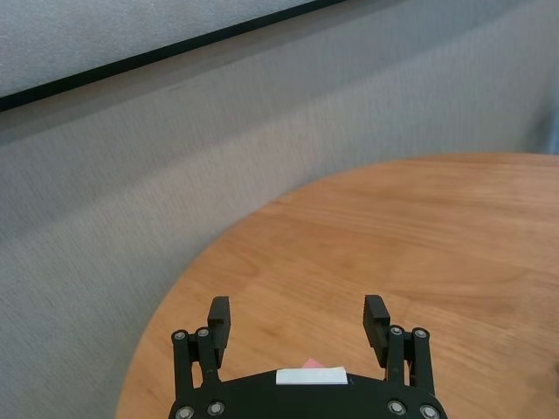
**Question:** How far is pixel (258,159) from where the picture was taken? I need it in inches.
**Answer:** 20.0

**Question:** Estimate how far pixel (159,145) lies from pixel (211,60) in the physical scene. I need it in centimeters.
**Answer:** 12.4

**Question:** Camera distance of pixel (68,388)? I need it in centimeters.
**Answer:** 44.3

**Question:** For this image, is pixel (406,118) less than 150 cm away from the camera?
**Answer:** yes

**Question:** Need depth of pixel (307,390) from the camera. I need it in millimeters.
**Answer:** 108

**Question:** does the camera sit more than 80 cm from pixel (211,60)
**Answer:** no

